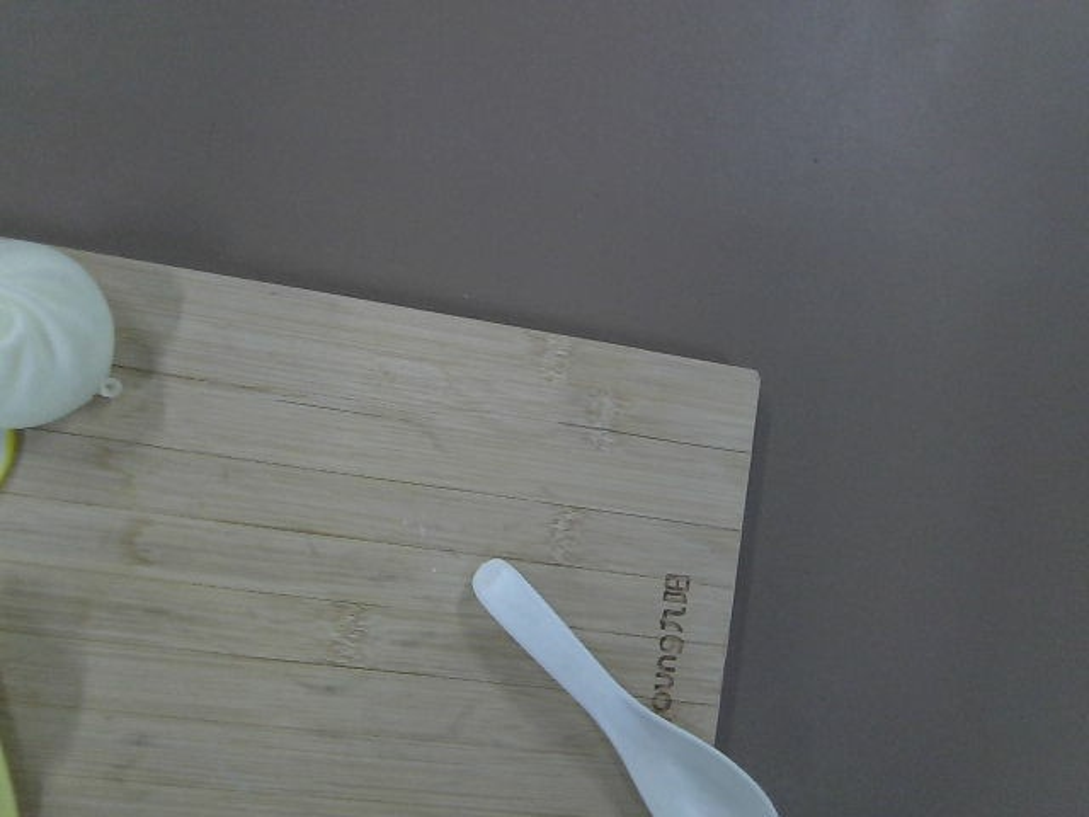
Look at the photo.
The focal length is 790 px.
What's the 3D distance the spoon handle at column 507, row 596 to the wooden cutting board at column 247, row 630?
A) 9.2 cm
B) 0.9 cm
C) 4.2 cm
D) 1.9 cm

A)

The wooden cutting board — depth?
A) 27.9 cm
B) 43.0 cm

A)

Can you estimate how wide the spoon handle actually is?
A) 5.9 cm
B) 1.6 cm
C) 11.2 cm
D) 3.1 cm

B)

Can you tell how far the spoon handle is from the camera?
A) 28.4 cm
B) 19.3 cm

A)

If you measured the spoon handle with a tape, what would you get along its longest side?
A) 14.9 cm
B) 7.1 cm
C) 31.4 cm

B)

